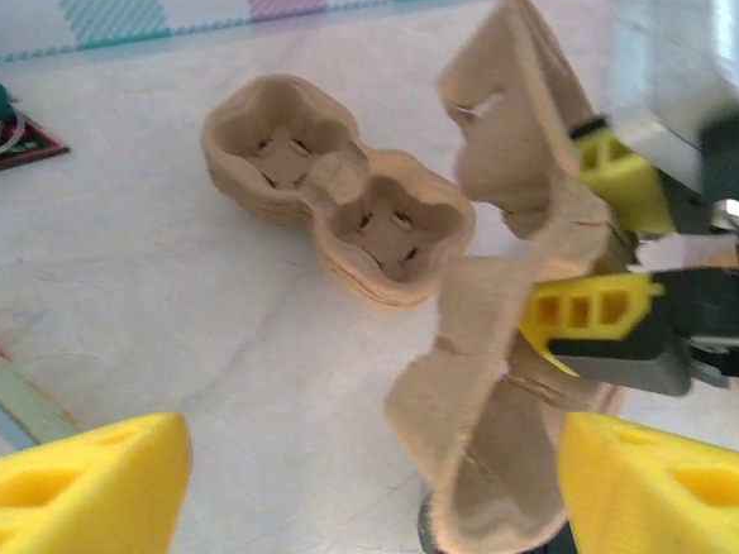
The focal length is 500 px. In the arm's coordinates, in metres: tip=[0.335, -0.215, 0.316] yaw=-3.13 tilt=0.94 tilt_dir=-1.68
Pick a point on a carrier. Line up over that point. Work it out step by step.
Carrier: pixel (504, 200)
Going straight down, the gripper lands at: (304, 489)
Gap right in the picture ≈ 0.055 m
Gap up in the picture ≈ 0.085 m
Picture right, in the arm's axes = (cos(yaw), sin(yaw)) = (cos(-3.13), sin(-3.13)) = (-1.000, -0.012)
Picture up, in the arm's axes = (-sin(yaw), cos(yaw)) = (0.012, -1.000)
Move = gap right × picture right + gap up × picture up = 0.055 × (-1.000, -0.012) + 0.085 × (0.012, -1.000) = (-0.054, -0.086) m
Target = tip + move = (0.335, -0.215) + (-0.054, -0.086) = (0.281, -0.301) m
Distance to move = √((-0.054)² + (-0.086)²) = 0.102 m
Lined up before moving (within 0.02 m)? 0.102 ≥ 0.02, so no
